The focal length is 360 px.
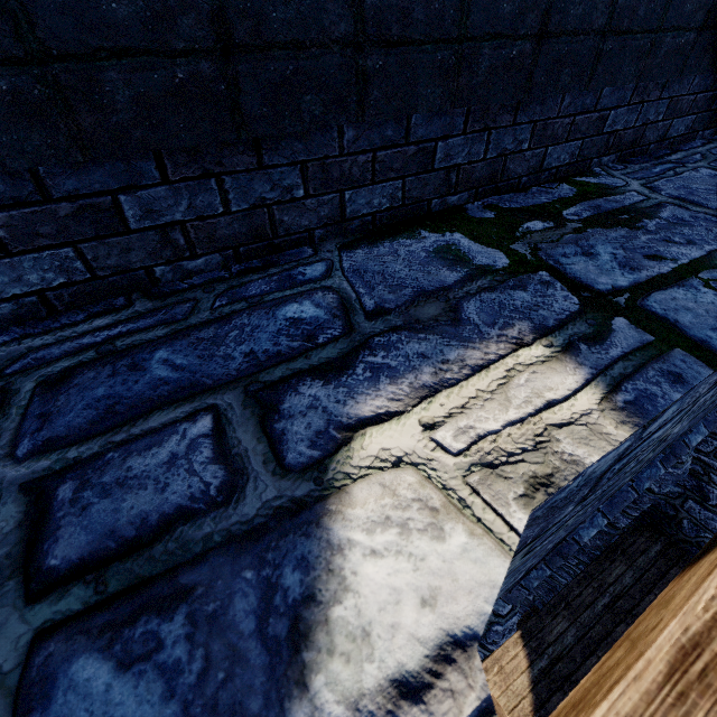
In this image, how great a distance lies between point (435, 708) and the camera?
0.58 metres

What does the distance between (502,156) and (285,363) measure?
188 centimetres

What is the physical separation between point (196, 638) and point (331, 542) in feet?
0.94

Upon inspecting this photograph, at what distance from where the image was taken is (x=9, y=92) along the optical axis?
101 centimetres

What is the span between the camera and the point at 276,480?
0.88 meters

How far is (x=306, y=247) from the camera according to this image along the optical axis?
5.85ft

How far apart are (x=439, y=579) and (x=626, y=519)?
6.36m

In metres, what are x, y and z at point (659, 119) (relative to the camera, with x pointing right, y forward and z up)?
(2.27, 2.71, 1.81)

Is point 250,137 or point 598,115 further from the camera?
point 598,115

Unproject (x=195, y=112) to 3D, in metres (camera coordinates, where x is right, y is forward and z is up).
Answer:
(-0.57, 1.25, 0.86)

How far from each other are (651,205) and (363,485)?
96.2 inches

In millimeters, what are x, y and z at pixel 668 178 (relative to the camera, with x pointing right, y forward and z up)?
(2125, 2459, 1233)

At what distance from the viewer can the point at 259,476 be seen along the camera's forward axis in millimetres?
887

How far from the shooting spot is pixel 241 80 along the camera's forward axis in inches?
49.7

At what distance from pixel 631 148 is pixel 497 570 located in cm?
339

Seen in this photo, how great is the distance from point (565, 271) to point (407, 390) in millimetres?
1027

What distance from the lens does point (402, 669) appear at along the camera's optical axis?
0.62 m

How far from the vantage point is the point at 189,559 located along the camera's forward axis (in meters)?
0.75

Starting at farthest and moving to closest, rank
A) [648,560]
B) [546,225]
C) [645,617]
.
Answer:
[648,560], [546,225], [645,617]

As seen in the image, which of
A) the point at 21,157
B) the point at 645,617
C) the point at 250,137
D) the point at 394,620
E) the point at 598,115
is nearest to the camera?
the point at 394,620

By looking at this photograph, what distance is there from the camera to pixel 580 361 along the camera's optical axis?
1.17 metres

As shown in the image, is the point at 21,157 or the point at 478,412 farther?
the point at 21,157

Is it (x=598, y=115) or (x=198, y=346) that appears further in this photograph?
(x=598, y=115)
